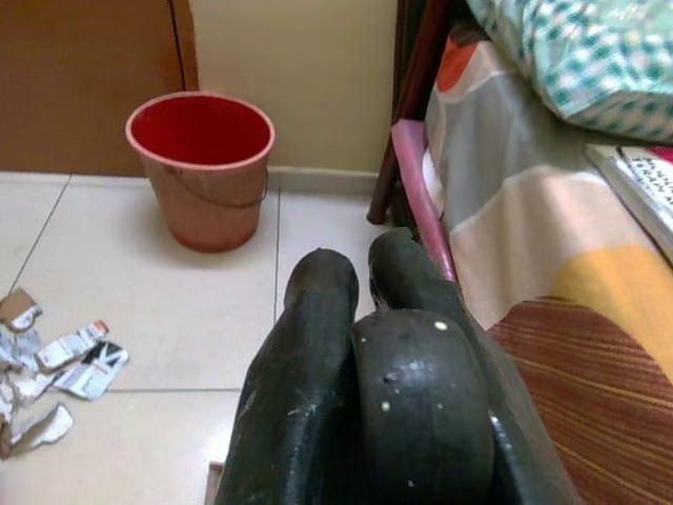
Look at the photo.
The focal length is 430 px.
Operator: What's farther from the viewpoint: the surface at (645, 158) or the surface at (198, 341)? Answer in JSON.
Robot: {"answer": "surface at (198, 341)"}
Operator: distance the surface at (198, 341) and the surface at (628, 485)
Use inches. Answer in JSON.
Robot: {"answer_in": 29.1}
Operator: Need depth of the surface at (257, 105) from the camera. Use inches. Answer in JSON.
Robot: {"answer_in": 39.5}
Operator: Compute the depth of the surface at (585, 173) in camera coordinates. Use inches. Answer in JSON.
Robot: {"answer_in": 18.5}
Operator: Camera distance of the surface at (177, 85) (inches)? Answer in JSON.
Robot: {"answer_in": 37.8}
